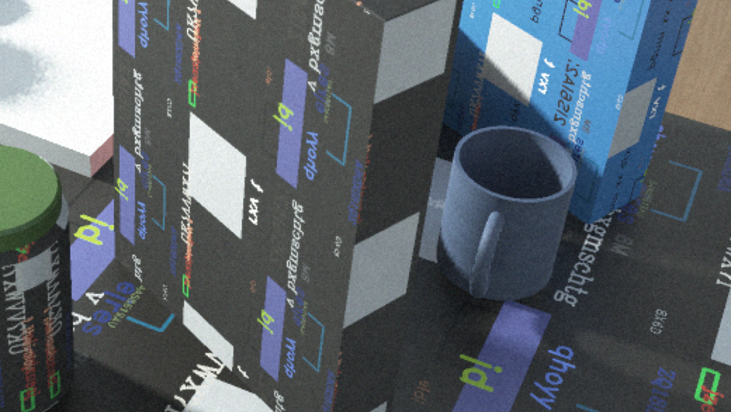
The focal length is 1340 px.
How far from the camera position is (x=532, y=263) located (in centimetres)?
86.8

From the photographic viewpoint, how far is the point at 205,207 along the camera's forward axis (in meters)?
0.756

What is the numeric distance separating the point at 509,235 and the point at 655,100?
6.10 inches

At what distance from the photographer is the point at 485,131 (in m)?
0.884

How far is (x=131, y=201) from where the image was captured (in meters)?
0.825

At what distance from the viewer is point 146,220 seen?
818 mm

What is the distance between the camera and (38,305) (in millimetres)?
708

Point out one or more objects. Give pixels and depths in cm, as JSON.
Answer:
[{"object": "mug", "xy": [502, 220], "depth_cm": 83.3}, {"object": "box", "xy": [570, 31], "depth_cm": 89.5}, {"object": "tray", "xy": [14, 58], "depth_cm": 103.0}]

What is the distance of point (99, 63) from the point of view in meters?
1.036

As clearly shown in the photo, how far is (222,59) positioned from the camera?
0.685m

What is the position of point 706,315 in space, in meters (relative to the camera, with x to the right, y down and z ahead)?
(0.223, 0.072, 0.894)

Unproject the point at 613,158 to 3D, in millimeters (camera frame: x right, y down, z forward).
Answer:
(168, -33, 920)
